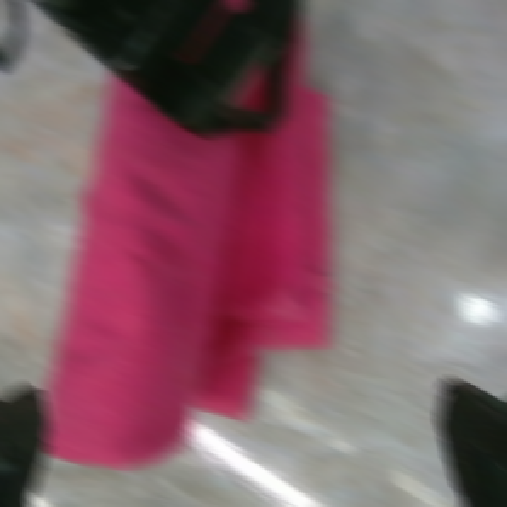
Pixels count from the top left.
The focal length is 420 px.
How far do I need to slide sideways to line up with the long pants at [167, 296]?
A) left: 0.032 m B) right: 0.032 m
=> A)
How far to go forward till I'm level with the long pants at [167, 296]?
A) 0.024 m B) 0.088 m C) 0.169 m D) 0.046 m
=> B)
